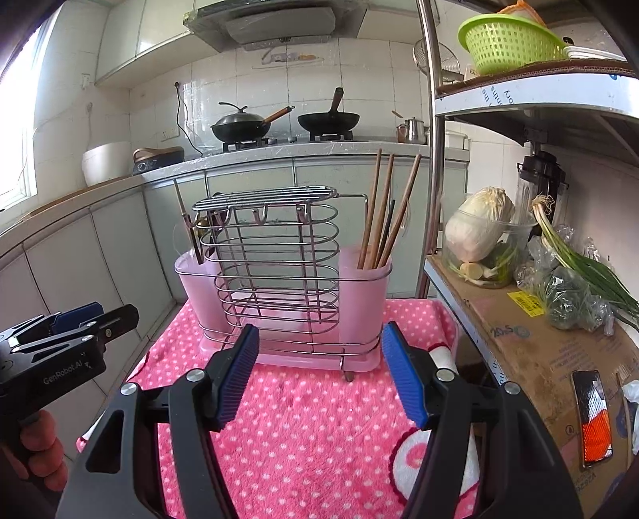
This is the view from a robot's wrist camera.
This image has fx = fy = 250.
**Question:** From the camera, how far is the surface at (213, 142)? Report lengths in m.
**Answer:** 1.367 m

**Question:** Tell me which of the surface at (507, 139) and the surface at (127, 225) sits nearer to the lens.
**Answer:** The surface at (507, 139)

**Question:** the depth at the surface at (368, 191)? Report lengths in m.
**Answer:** 0.989 m

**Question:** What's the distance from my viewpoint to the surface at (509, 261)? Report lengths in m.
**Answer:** 0.396 m

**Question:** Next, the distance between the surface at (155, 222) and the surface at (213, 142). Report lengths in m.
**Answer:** 0.692 m

